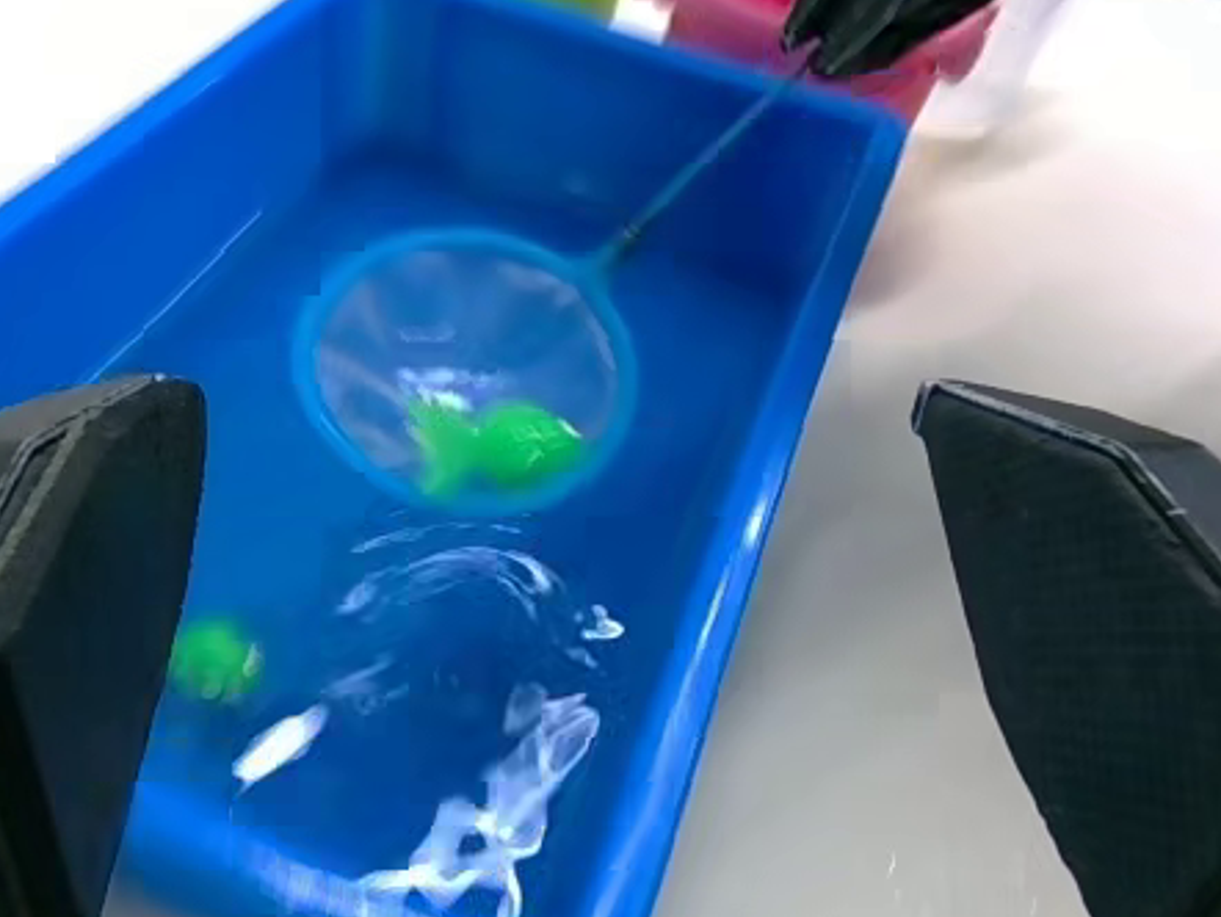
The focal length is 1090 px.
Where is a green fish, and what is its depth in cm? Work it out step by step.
Location: (216, 664)
Edge pixels: (209, 699), (224, 620)
Size in the image = √((224 − 209)² + (699 − 620)²) = 80 px
Actual size ≈ 1.8 cm
Distance from the camera = focal length × actual size / size in the image = 1090 × 1.8 / 80 = 24.5 cm
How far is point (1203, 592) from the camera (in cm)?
6.3
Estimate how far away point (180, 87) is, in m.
0.305
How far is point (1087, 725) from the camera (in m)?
0.074
